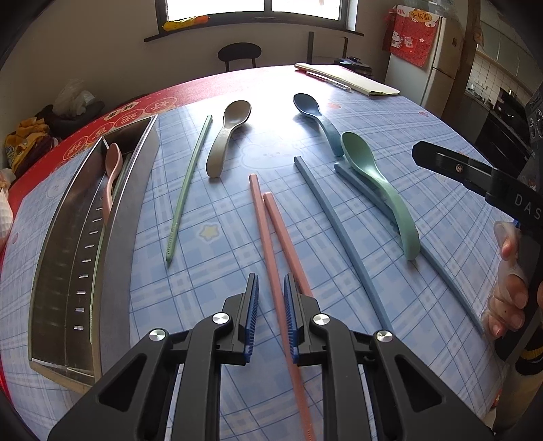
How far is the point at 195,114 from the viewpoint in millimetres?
281

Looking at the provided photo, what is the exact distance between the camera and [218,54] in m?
0.848

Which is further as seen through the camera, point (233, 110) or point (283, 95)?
point (283, 95)

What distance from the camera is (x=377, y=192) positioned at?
0.172m

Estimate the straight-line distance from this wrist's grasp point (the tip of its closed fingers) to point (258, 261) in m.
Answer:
0.017

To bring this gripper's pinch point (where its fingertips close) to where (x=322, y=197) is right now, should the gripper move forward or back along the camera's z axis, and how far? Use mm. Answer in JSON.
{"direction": "forward", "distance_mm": 37}

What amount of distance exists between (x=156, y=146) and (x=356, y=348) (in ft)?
0.900

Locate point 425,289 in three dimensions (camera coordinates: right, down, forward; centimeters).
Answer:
(11.9, 4.9, 12.3)

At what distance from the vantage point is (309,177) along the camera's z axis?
181 mm

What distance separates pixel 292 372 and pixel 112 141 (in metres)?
0.321

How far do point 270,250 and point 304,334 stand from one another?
7.4 centimetres

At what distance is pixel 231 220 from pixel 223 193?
1.22 inches

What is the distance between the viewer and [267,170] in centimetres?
19.5

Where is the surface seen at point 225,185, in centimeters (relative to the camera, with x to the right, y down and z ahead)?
(-4.0, -3.7, 18.4)

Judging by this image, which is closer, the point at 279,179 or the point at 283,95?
the point at 279,179

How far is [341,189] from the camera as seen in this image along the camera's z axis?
18.2cm

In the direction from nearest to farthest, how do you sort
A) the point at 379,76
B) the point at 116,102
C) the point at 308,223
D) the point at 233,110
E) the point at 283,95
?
1. the point at 308,223
2. the point at 233,110
3. the point at 283,95
4. the point at 116,102
5. the point at 379,76

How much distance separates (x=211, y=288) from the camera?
129 millimetres

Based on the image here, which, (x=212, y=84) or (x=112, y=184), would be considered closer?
(x=112, y=184)

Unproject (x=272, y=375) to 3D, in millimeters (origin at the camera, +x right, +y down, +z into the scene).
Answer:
(1, 86, 98)

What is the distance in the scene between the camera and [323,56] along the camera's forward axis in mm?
1123

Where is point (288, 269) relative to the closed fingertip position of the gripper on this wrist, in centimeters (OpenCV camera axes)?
(1.3, -0.5, 0.7)

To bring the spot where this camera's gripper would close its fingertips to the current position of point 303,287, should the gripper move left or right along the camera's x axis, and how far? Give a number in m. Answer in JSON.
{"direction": "right", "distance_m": 0.021}

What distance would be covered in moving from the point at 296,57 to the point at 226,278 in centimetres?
153.0

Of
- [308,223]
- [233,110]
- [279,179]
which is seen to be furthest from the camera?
[233,110]

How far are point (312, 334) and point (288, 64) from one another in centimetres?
154.0

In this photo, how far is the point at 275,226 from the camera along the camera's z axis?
155mm
